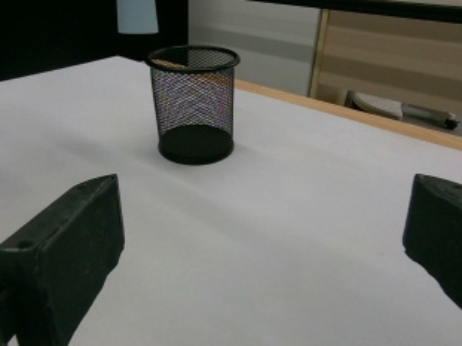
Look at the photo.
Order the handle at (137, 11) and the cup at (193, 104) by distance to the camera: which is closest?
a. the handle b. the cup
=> a
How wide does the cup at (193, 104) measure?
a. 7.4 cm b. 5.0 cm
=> a
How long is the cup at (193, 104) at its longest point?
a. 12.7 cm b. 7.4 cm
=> a
